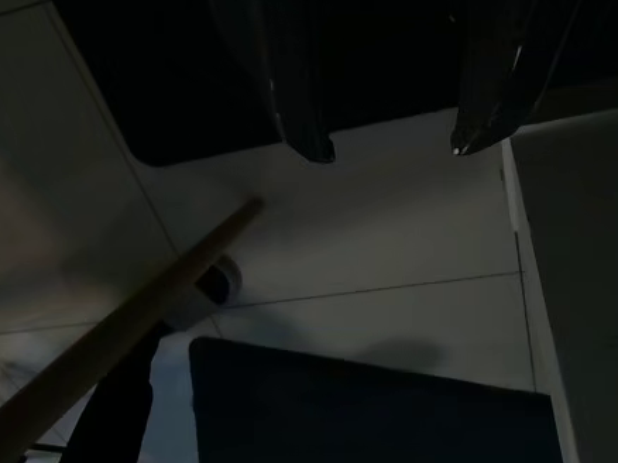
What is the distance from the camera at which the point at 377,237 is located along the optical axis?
34.79 inches

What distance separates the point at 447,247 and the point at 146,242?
50.1 cm

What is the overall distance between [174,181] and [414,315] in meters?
0.454

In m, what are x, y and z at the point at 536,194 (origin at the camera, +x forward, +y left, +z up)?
(0.550, -0.228, 0.038)

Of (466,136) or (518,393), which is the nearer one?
(466,136)

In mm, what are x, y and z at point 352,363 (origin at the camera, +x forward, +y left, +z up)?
(1054, -80, -245)

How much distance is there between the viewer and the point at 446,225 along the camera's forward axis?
84.9 cm

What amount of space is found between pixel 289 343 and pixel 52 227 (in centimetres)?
45.9

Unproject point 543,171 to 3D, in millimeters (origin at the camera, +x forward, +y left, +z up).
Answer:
(579, -248, 64)

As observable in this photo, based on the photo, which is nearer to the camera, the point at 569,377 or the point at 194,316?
the point at 569,377

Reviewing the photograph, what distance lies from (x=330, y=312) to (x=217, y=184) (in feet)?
0.992

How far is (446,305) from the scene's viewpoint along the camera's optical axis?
935 mm

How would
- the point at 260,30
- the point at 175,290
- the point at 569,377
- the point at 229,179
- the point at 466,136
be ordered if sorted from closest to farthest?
the point at 260,30
the point at 466,136
the point at 569,377
the point at 175,290
the point at 229,179

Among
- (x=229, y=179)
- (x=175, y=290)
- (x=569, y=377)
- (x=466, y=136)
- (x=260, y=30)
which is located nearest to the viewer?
(x=260, y=30)

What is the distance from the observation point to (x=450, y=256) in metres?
0.877

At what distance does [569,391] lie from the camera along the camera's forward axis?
360mm

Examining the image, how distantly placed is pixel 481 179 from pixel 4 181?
0.760 metres

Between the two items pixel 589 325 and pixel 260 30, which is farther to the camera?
pixel 589 325

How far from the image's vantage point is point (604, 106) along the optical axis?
2.123ft

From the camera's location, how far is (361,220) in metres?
0.872

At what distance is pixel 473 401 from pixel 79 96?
845mm

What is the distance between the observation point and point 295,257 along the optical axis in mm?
934

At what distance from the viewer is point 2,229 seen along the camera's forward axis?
1.006 metres
